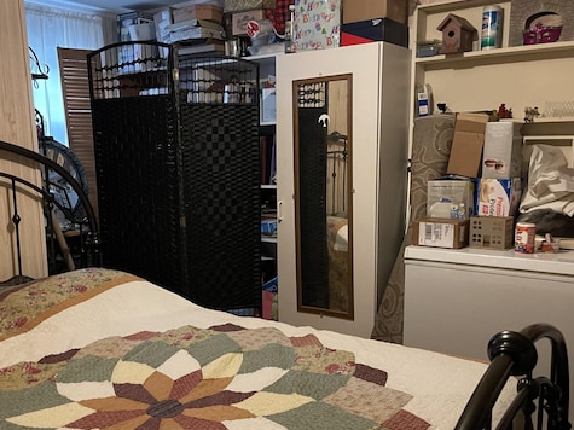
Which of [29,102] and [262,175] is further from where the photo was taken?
[262,175]

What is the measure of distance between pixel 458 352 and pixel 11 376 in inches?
71.2

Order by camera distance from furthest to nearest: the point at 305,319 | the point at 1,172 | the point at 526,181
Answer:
the point at 305,319 → the point at 526,181 → the point at 1,172

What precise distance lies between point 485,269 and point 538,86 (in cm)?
110

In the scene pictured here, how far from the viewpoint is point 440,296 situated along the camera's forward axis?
253 centimetres

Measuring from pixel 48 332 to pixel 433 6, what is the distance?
2.49m

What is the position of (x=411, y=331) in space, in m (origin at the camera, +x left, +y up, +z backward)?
(-0.57, -0.54, -2.60)

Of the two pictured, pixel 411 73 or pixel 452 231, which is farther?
pixel 411 73

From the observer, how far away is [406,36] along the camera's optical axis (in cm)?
319

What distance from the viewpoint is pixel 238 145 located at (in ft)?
10.5

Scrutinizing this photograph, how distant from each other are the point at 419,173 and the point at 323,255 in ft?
2.48

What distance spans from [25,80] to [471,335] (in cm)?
214

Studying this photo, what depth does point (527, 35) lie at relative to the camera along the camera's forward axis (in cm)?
282

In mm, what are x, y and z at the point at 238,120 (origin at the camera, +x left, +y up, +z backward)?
(273, 530, -3183)

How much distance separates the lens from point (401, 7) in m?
3.14

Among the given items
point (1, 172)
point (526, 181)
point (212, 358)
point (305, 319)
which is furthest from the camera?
point (305, 319)

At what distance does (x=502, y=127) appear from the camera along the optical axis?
2.64 metres

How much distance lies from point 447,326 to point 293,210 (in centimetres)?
117

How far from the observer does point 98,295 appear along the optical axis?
2042mm

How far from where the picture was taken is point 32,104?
7.50 ft

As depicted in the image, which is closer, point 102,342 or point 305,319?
point 102,342

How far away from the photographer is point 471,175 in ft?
8.86

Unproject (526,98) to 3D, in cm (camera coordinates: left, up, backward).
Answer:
(-121, 59, -297)
